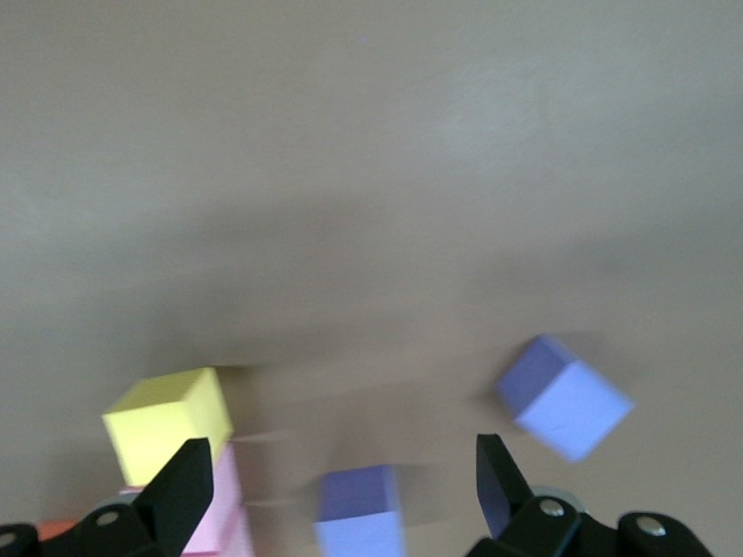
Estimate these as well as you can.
(1) How far in front of the tool tip does the purple cube at (x=558, y=397) sit along the gripper's pointing direction, ignoring sideways offset?
[A] 15 centimeters [B] 7 centimeters
Solution: A
(2) How big is the gap between the gripper tips and the yellow block at (x=166, y=411)?
[A] 65 centimeters [B] 37 centimeters [C] 21 centimeters [D] 115 centimeters
Solution: C
(3) The purple cube at (x=558, y=397), left of the hand or right of it?
[A] right [B] left
Solution: A
